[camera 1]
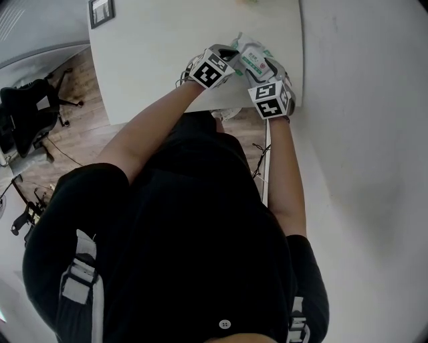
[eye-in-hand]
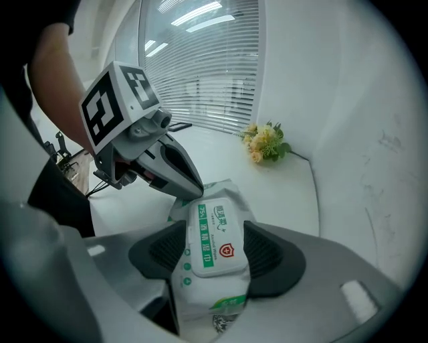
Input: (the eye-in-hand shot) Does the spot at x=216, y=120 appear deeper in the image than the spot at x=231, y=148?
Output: yes
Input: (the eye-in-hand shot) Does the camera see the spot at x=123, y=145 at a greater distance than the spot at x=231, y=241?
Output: no
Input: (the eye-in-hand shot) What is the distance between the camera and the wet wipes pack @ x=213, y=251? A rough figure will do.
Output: 4 inches
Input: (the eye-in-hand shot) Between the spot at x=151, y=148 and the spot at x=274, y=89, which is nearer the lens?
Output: the spot at x=151, y=148
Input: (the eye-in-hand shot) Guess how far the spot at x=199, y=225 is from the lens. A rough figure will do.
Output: 5 inches
